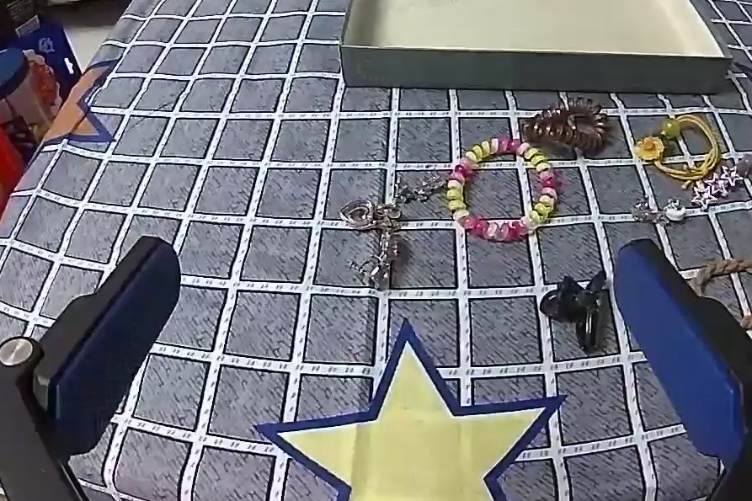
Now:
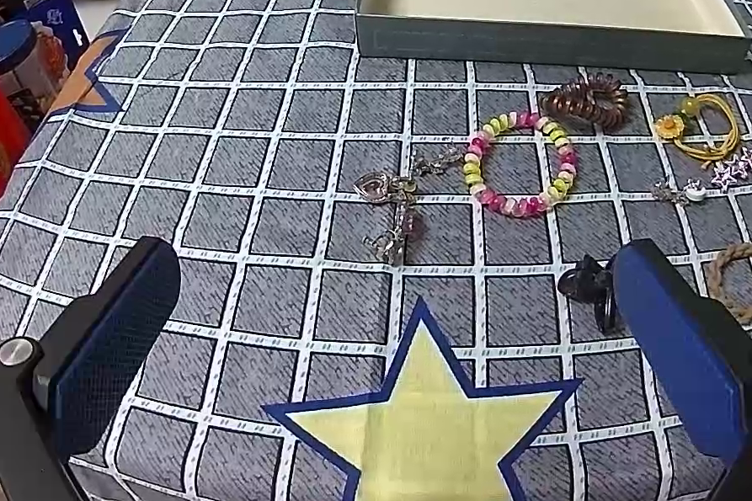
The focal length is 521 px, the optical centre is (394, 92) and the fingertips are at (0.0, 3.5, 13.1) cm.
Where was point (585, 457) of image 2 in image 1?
[570, 470]
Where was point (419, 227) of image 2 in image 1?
[404, 252]
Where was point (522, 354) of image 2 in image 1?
[506, 373]
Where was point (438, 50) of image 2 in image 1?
[421, 79]
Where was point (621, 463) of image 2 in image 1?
[605, 475]
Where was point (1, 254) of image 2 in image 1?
out of view
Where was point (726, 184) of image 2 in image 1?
[706, 203]
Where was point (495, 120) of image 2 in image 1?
[477, 147]
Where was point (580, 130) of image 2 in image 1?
[561, 155]
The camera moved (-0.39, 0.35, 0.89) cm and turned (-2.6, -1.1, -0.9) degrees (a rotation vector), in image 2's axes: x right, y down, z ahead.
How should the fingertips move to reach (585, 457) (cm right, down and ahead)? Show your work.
Same point in image 1: (570, 470)
Lens distortion: too large to triangulate
Estimated depth ≈ 16.5 cm
Right of the camera ≈ 7.9 cm
Down from the camera ≈ 15.1 cm
Offset = (right, down, depth) − fingertips = (7.9, 15.1, 16.5) − (0.0, 3.5, 13.1) = (7.9, 11.6, 3.4) cm
Between the fingers? no
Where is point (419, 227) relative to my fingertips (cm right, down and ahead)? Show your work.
Same point in image 1: (404, 252)
Lens distortion: small
Without the rotation = (404, 252) rotated by (2.6, 1.1, 0.9) degrees = (412, 227)
Shift in x = 412 − 419 = -7 px, too small to triangulate
Estimated depth ≈ 26.0 cm
Right of the camera ≈ 1.3 cm
Down from the camera ≈ 6.9 cm
Offset = (right, down, depth) − fingertips = (1.3, 6.9, 26.0) − (0.0, 3.5, 13.1) = (1.3, 3.4, 12.9) cm
Between the fingers? no
